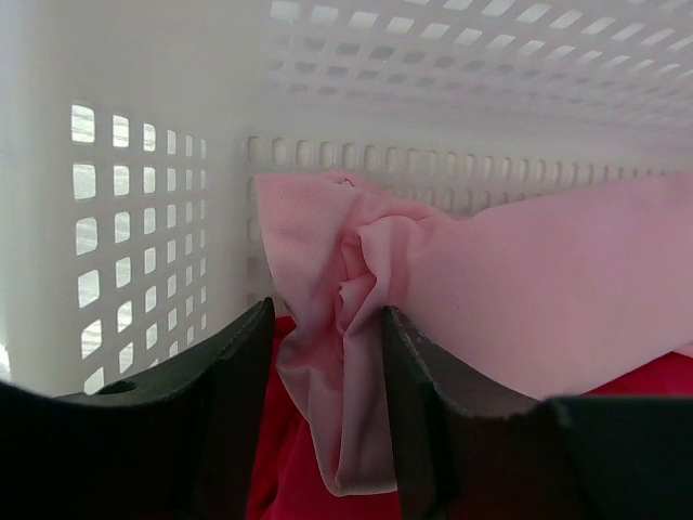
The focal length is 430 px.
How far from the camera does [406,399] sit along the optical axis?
0.303 ft

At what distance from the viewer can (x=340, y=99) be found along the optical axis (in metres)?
0.17

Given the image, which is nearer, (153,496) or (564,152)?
(153,496)

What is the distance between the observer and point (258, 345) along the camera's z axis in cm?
12.3

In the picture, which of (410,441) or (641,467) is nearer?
(641,467)

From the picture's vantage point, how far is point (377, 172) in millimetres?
184

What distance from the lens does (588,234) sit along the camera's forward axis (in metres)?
0.18

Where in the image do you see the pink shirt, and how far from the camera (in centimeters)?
(520,293), 16.8 centimeters

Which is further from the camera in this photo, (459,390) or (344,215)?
(344,215)

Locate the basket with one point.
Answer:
(161, 87)

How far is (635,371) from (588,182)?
0.307 ft

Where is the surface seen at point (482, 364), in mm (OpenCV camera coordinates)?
(53, 39, 162)

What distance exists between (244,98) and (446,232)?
0.311 feet

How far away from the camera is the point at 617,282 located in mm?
185

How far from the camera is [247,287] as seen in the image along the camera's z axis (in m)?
0.18

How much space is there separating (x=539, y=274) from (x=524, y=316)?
0.02 m

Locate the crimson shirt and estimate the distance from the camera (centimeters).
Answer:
[284,477], 15.7 centimeters

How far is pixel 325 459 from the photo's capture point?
0.15 metres

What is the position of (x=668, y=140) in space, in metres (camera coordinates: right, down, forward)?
(0.171, -0.065, 0.221)
